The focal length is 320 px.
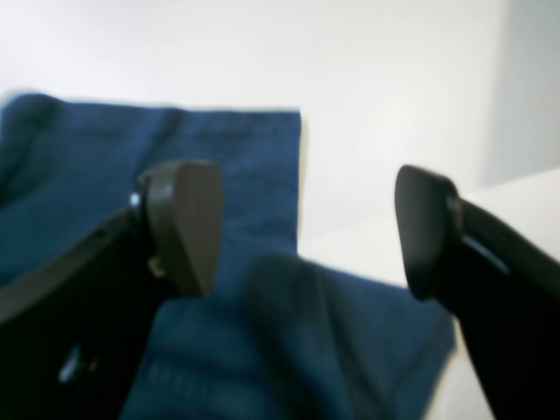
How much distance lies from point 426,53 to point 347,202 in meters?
0.113

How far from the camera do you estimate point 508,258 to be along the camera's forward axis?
0.059 meters

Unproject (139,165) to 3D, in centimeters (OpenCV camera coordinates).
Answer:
(-7.5, -2.4, 18.0)

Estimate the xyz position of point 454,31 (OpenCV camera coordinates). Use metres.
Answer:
(0.117, -0.120, 0.204)

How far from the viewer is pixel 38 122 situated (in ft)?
0.595

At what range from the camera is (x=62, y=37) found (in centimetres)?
18.7

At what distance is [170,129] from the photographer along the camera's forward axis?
0.184 m

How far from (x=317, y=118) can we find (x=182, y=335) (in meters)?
0.139

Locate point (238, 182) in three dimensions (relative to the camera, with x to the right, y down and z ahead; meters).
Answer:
(-0.023, -0.015, 0.181)

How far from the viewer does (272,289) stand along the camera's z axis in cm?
16.9

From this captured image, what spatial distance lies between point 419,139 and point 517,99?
7.9 centimetres

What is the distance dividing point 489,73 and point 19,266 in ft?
0.972

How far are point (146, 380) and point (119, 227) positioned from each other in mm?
117

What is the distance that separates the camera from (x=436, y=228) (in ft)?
0.246

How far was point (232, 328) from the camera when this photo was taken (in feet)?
0.542

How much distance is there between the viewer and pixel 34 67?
183mm

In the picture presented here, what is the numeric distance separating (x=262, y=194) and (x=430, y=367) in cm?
13.4

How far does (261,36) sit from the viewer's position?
7.65 inches
